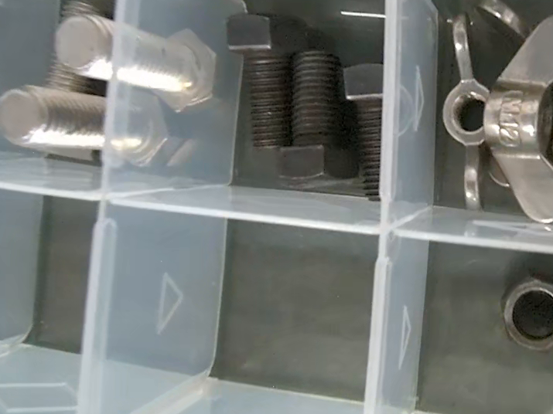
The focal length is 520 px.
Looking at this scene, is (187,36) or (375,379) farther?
(187,36)

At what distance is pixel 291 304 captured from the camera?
19.1 centimetres

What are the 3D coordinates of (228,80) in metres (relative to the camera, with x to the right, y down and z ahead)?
(-0.014, -0.040, 0.188)

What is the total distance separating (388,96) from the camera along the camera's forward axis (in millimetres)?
117

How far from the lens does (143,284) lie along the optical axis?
0.554 feet

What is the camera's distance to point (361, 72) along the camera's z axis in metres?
0.152

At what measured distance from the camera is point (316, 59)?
16.8 centimetres

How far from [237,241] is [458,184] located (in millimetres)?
80

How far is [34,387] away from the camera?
0.664ft

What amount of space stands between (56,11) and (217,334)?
123 millimetres

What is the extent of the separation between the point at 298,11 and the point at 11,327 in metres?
0.146

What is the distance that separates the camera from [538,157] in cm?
13.4

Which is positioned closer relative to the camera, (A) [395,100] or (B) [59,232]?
(A) [395,100]

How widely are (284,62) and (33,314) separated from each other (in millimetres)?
132

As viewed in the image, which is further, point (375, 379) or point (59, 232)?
point (59, 232)

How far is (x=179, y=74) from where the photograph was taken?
168 millimetres

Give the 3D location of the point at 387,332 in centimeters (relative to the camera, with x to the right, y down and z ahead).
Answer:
(2.6, 2.8, 12.5)

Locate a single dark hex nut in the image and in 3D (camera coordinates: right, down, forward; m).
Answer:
(537, 318), at (0.078, 0.033, 0.147)
